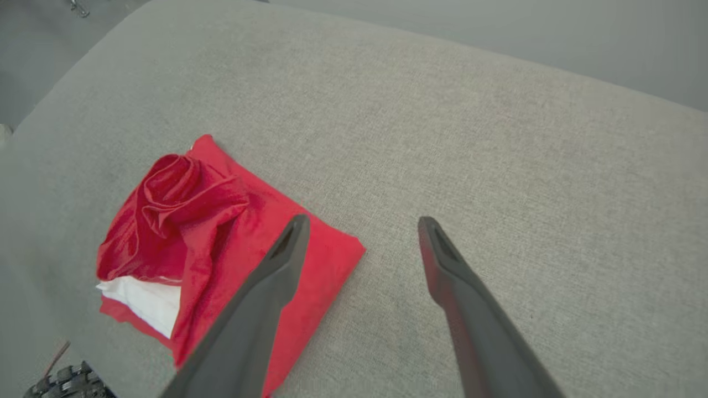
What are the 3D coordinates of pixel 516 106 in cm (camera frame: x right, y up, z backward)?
(16.6, 9.3, -27.3)

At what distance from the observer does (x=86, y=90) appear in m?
0.396

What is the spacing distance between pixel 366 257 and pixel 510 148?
0.167 m

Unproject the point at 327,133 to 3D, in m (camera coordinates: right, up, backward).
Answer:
(-0.026, 0.067, -0.283)

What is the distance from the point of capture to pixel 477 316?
0.222ft

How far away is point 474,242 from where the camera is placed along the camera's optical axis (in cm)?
22.2

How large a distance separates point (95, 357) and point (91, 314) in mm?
43

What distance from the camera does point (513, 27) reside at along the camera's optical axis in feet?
1.516

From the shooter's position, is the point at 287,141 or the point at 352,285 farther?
the point at 287,141

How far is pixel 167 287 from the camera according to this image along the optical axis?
234 mm

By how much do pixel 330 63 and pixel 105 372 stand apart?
404mm

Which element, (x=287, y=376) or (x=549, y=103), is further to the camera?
(x=549, y=103)

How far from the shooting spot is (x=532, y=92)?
280 millimetres

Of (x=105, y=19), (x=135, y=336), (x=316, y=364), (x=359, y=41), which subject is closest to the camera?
(x=316, y=364)

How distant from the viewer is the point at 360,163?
26.4 centimetres

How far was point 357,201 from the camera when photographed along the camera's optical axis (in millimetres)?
250

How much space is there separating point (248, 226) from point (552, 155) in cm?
27.6

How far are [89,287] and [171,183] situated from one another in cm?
18.1

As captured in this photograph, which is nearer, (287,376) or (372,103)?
(287,376)

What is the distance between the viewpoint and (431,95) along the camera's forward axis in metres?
0.289

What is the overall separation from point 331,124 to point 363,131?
0.118 feet

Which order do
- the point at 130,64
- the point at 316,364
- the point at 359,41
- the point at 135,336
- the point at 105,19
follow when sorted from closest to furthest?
the point at 316,364, the point at 135,336, the point at 359,41, the point at 130,64, the point at 105,19

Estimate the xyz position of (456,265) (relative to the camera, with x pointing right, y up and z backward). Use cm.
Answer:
(3.2, -2.1, -8.3)
